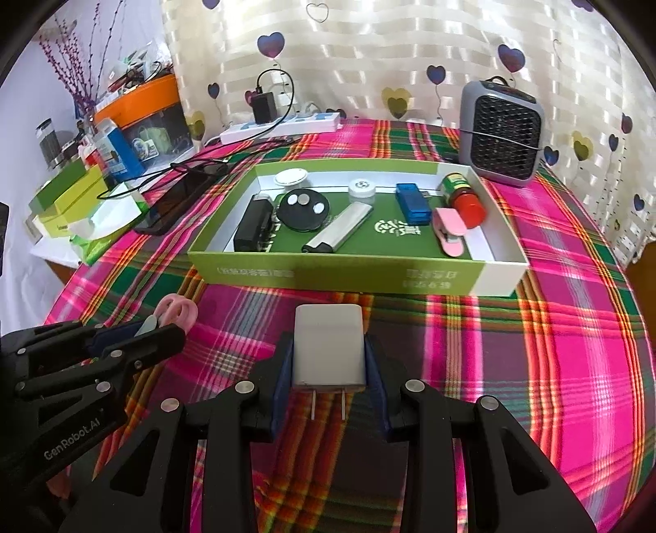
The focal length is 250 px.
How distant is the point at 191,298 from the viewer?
18.5 cm

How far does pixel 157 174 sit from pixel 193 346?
46.1 centimetres

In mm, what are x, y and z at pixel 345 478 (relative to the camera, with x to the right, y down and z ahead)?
(10, 102, 96)

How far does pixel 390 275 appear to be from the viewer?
0.503ft

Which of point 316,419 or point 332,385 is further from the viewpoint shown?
point 316,419

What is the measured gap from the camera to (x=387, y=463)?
9.9 centimetres

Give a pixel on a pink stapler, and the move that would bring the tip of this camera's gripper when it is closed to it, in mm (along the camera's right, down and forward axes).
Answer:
(449,229), offset (91, -70, 41)

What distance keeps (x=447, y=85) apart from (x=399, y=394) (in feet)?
1.853

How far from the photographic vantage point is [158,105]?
1.200ft

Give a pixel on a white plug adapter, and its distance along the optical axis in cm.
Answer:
[329,344], 10.9 cm

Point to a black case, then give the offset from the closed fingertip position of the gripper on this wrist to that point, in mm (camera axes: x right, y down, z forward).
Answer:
[253, 223], offset (-59, -77, 62)

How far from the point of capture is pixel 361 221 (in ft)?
0.701

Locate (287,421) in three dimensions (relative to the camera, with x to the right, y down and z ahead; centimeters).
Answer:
(-2.1, 8.0, 12.0)

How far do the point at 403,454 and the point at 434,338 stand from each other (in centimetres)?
7.2

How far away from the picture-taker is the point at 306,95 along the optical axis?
462mm

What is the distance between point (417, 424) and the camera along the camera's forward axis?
64 millimetres

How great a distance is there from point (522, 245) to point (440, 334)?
0.137 metres

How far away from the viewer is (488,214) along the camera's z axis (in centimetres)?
18.7

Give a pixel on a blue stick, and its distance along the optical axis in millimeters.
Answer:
(412, 201), 213 millimeters

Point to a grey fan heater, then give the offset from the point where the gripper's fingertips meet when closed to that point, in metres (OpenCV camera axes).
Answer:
[500, 133], offset (0.209, -0.207, 0.084)

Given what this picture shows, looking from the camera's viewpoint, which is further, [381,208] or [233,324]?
[381,208]

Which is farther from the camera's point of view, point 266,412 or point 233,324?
point 233,324

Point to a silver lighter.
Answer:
[338,227]
